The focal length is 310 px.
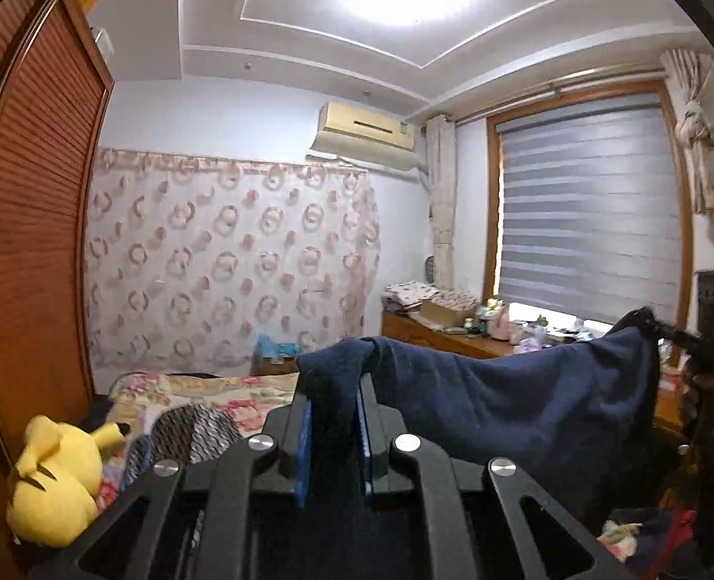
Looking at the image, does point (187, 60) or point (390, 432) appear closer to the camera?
point (390, 432)

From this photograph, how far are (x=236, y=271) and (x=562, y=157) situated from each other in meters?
2.375

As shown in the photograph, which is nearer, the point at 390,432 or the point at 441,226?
the point at 390,432

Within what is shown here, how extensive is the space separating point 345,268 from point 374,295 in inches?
14.26

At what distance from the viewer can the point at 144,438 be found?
0.411m

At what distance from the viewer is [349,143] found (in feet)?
7.116

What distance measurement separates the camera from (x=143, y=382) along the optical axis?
3.859ft

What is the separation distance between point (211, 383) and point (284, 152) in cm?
168.4

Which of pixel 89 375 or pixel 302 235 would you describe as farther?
pixel 302 235

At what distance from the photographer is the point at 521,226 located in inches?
77.50

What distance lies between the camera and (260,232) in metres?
2.142

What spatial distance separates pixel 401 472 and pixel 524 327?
2.008m

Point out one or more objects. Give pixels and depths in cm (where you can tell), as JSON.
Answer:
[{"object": "yellow plush toy", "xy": [56, 481]}, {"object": "dark blue garment", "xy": [508, 395], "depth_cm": 17.1}, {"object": "bed", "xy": [217, 387], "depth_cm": 136.6}]

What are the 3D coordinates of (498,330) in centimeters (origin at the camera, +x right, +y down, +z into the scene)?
(91.9, 25.7, 187.7)

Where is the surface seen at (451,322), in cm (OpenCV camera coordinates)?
(64.8, 21.8, 206.2)

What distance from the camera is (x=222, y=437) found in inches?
17.57

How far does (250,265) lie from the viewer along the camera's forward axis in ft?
7.023

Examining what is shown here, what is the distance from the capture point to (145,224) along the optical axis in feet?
5.704
